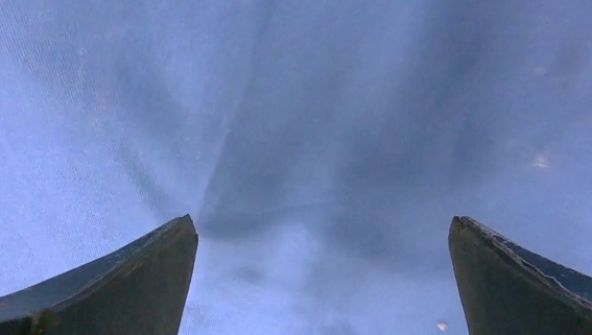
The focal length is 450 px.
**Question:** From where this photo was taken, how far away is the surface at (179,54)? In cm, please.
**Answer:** 13.9 cm

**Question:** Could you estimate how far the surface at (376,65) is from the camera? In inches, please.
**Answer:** 5.6 in

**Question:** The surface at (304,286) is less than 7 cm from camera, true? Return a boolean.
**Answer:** false

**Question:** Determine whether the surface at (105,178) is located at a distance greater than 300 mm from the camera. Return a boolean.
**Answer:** false

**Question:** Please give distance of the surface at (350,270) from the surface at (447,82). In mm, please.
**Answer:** 79 mm

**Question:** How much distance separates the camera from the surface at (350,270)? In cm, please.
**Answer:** 17.4 cm

